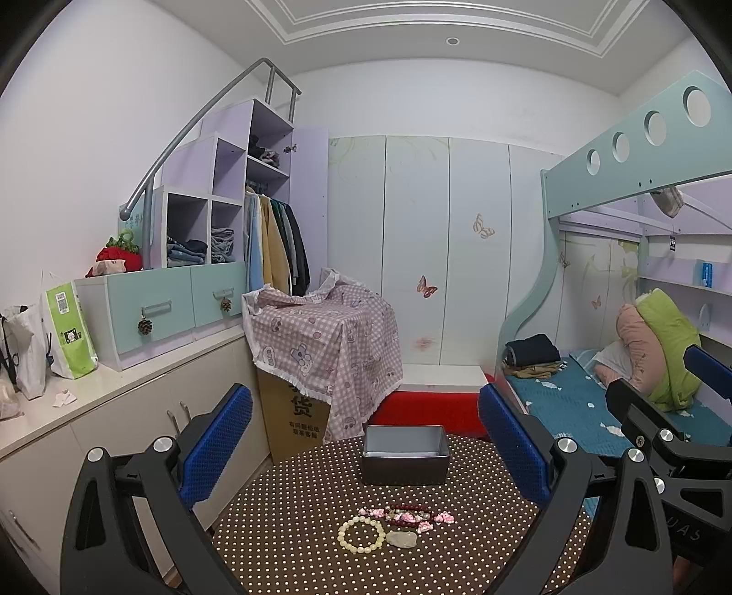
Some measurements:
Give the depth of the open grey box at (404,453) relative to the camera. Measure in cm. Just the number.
41.0

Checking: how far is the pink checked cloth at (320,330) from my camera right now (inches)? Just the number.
42.0

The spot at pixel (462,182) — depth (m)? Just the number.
1.564

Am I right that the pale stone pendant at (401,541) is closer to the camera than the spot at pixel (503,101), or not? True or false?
True

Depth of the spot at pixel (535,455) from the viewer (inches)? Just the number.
2.5

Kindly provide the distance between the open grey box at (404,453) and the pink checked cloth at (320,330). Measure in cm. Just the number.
71.5

